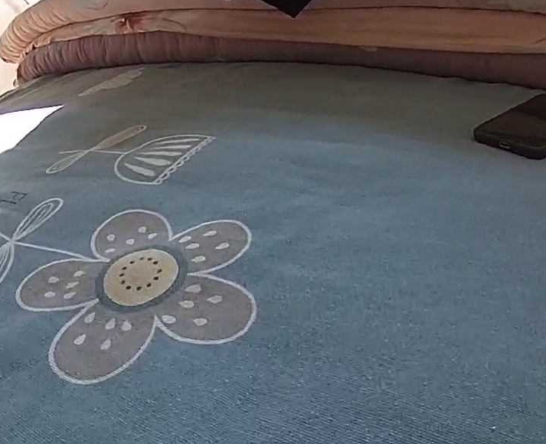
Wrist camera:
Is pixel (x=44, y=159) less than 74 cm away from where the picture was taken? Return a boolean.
True
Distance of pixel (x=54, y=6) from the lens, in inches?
37 in
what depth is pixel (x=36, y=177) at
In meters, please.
0.54 m
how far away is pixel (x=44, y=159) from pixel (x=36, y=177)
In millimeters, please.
50 mm
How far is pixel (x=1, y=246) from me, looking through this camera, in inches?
17 in
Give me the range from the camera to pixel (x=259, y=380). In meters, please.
0.27 m
